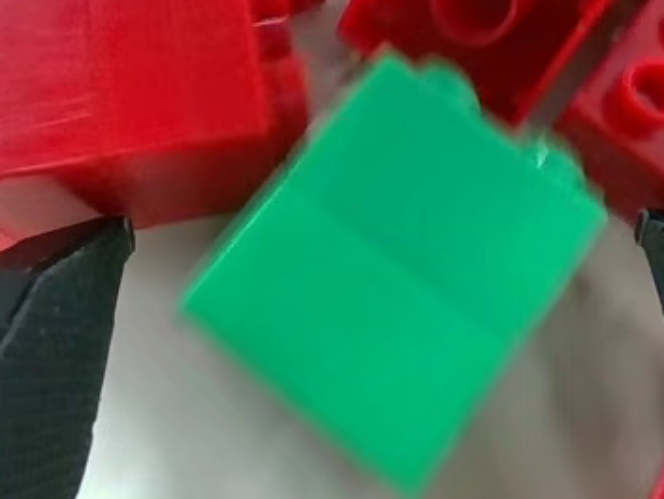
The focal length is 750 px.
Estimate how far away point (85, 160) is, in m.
0.084
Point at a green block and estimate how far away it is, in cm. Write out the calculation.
Location: (379, 285)
Endpoints: (293, 405), (497, 128)
Size in the image = sqrt((497 - 293)**2 + (405 - 128)**2) = 344 px
True size ~ 4.0 cm
Depth = focal length * true size / size in the image = 750 * 4.0 / 344 = 8.7 cm
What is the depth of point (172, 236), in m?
0.108
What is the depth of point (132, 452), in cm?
10.2
